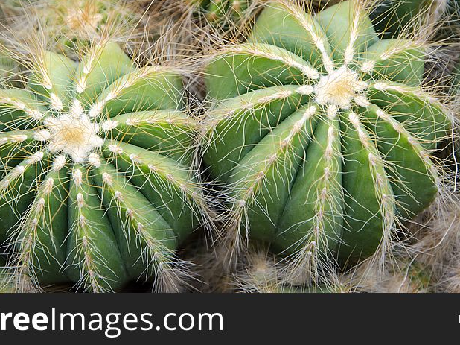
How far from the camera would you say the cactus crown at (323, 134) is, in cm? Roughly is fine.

Roughly 48 cm from the viewpoint.

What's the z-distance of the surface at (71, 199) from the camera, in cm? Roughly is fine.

48 cm or so.

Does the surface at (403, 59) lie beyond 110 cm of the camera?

No.

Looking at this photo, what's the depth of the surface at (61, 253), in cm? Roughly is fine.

50 cm from the camera.

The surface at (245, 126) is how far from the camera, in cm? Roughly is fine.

I'd say 49 cm.

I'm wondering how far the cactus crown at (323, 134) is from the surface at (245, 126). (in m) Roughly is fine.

Close to 0.04 m.

